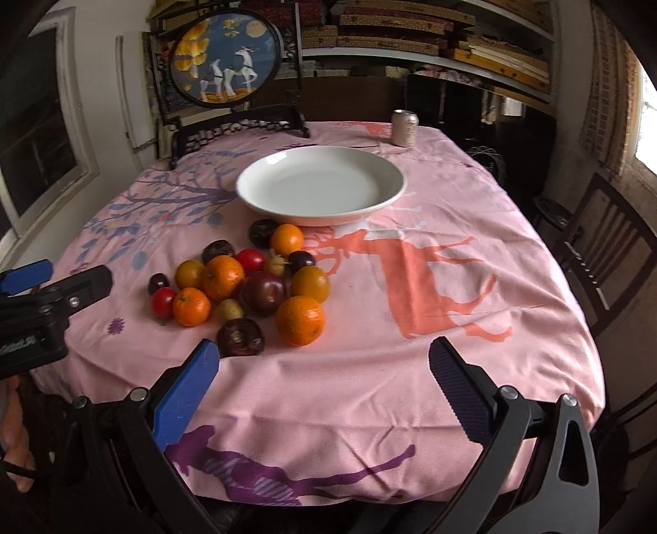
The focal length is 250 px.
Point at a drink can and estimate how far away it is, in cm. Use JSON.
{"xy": [405, 121], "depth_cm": 50.8}
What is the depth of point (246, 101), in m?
0.55
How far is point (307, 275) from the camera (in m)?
0.22
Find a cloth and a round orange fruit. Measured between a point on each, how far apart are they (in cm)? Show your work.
Cloth: pixel (350, 414), depth ≈ 15.3 cm
Round orange fruit: pixel (299, 318), depth ≈ 18.7 cm
Gap across the image ≈ 7.3 cm
Depth gap = 18.7 - 15.3 = 3.4 cm
Distance = √(gap across the image² + depth gap²) = √(7.3² + 3.4²) = 8.1 cm
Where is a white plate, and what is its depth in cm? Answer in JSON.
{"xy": [306, 186], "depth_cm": 38.9}
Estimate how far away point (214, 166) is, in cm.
49.6
